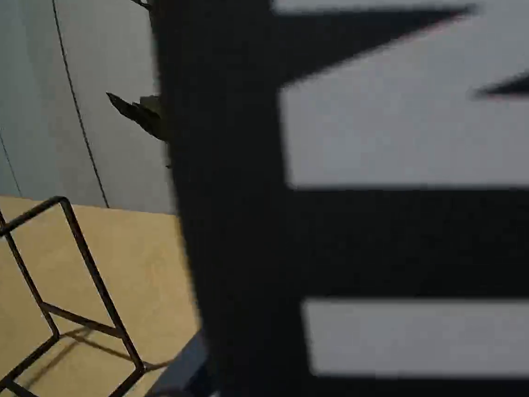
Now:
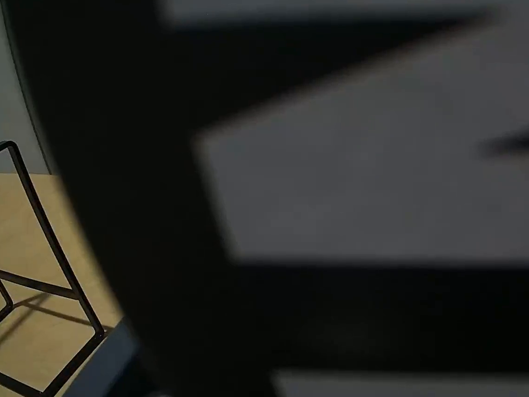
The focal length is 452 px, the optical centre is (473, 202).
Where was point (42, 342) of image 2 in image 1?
[85, 373]
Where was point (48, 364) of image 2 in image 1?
[90, 395]
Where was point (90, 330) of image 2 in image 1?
[131, 365]
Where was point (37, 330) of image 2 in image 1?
[81, 361]
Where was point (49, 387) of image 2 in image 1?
out of view
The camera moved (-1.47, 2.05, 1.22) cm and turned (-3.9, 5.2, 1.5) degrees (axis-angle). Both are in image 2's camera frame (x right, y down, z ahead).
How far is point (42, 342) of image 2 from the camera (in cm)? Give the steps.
Same point in image 1: (85, 373)
Lens distortion: too large to triangulate
Depth by eye ≈ 25.2 cm
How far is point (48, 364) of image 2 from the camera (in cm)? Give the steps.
Same point in image 1: (90, 395)
Lens distortion: too large to triangulate
Depth by eye ≈ 23.8 cm
